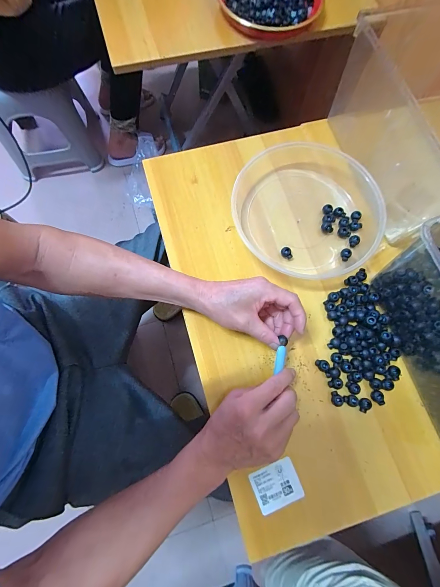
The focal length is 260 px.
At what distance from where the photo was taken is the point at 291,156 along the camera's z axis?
45.7cm

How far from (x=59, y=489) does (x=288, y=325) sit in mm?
425

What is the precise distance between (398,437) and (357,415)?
0.06 meters

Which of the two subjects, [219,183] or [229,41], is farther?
[229,41]

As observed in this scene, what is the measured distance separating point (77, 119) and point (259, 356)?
1077 mm

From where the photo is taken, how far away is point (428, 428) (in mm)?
363

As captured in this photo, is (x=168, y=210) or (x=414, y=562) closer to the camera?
(x=168, y=210)

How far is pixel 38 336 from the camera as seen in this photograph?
38.3 centimetres

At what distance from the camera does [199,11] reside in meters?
0.57

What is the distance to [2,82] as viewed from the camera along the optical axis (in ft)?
2.25

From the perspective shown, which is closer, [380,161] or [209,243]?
[209,243]

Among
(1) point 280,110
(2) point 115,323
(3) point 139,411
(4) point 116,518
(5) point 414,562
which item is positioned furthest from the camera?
(1) point 280,110

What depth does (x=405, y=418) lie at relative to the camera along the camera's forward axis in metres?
0.37

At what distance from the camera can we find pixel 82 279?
1.123 feet

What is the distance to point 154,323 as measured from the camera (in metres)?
0.89

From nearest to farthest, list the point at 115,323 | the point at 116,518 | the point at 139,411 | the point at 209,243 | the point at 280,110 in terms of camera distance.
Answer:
the point at 116,518, the point at 209,243, the point at 139,411, the point at 115,323, the point at 280,110

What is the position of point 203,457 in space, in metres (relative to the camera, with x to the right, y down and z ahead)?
(-0.019, 0.192, 0.303)

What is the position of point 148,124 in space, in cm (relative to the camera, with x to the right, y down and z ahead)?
(-31.5, -74.3, 117.2)

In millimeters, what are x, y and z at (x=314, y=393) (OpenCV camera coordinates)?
(132, 140, 368)

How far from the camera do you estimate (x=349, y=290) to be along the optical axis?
401 millimetres

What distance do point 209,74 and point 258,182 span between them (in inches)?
35.49

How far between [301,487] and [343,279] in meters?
0.29

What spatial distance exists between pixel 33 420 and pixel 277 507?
34.0 cm
